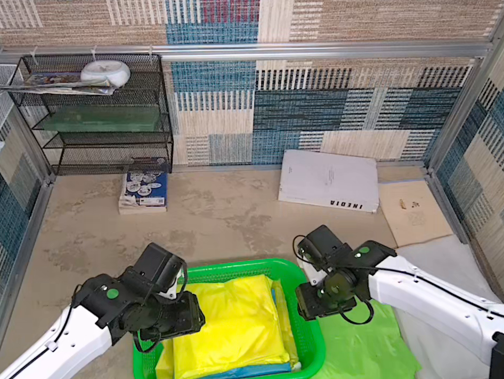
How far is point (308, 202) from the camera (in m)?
1.131
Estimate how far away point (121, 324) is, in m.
0.525
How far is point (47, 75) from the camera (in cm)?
95.7
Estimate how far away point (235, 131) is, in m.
1.173
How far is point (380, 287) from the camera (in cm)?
58.1
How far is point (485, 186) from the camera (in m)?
1.035
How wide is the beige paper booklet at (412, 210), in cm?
16.4
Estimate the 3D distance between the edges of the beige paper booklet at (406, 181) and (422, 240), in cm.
19.4
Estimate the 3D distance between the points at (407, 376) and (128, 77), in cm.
87.6
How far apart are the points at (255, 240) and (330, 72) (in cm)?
47.5
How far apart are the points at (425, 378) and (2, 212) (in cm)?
106.1
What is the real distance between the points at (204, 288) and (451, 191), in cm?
79.9
